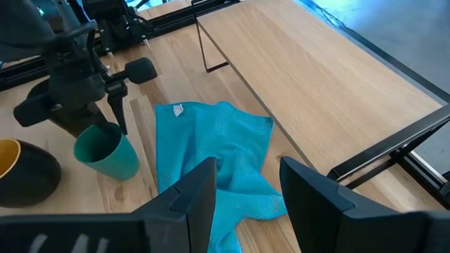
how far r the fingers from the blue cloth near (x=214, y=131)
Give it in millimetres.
I'd put it at 354 millimetres.

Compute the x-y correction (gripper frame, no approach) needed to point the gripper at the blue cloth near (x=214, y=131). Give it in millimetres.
The alignment correction needed for the blue cloth near (x=214, y=131) in the gripper frame is 41 millimetres to the left and 112 millimetres down.

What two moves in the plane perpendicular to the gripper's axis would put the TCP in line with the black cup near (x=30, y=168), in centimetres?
The in-plane displacement from the gripper axis to the black cup near (x=30, y=168) amounts to 33.7 centimetres to the left and 13.6 centimetres down.

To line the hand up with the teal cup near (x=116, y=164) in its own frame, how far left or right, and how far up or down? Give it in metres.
The in-plane displacement from the gripper axis to the teal cup near (x=116, y=164) amounts to 0.198 metres to the left and 0.133 metres down.

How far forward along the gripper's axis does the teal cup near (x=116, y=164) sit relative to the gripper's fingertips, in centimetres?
Something like 23.5 centimetres.

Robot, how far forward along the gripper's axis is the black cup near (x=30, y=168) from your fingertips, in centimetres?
Close to 22.7 centimetres.

